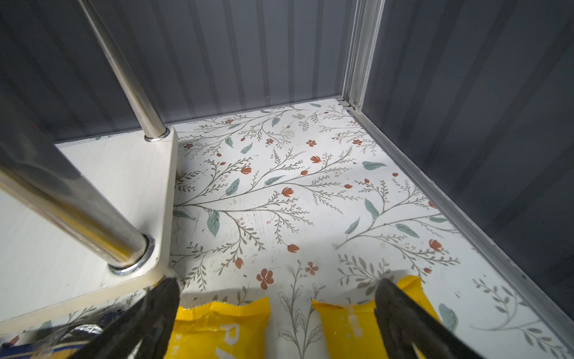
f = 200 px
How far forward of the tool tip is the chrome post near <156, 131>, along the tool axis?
18.3 cm
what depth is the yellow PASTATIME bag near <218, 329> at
15.0 cm
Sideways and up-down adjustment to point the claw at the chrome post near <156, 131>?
Left: 14.4 cm / up: 2.1 cm
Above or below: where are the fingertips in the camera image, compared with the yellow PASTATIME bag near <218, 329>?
Above
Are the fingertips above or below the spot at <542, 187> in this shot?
Below
